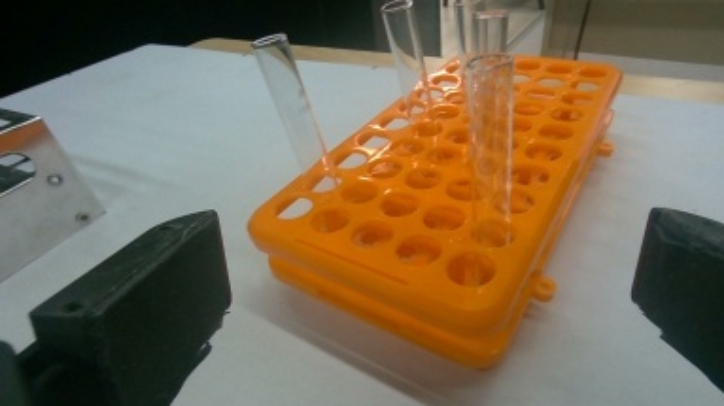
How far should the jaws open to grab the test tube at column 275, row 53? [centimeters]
1.4 cm or so.
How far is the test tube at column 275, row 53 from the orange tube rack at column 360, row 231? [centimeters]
roughly 8.1 cm
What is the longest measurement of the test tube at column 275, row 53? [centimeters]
Around 5.8 cm long.
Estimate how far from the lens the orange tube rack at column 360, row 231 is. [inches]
7.0 in.
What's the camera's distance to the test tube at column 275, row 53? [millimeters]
About 166 mm.
